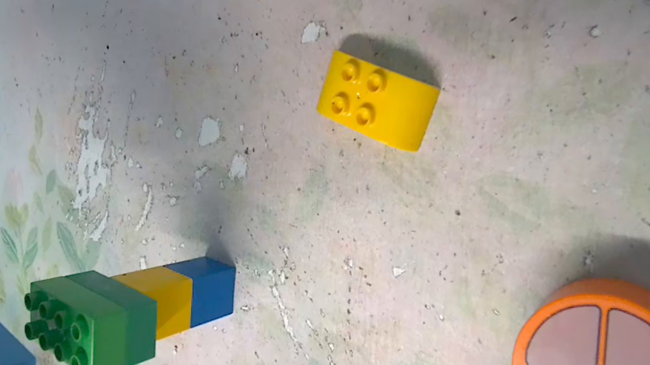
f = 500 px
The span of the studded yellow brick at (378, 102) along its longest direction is 5.6 centimeters.
